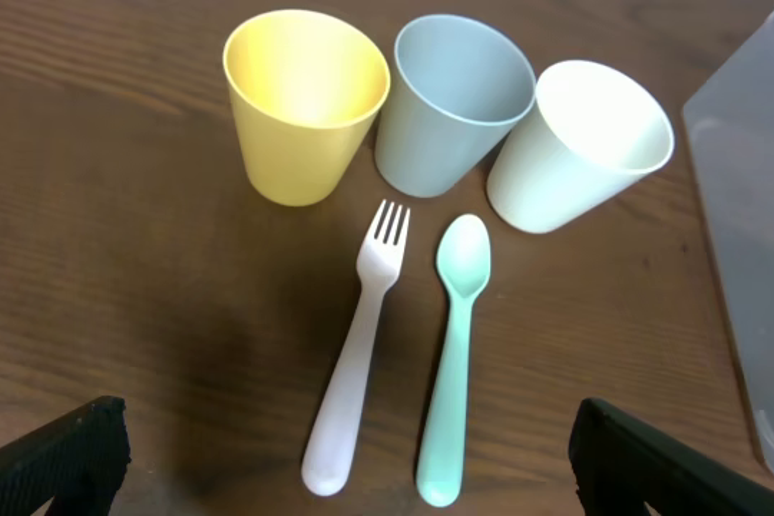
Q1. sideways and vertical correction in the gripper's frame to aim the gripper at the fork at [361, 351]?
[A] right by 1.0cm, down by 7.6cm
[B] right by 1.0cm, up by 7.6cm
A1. A

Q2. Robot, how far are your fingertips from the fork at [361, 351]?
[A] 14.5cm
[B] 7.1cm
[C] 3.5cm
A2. A

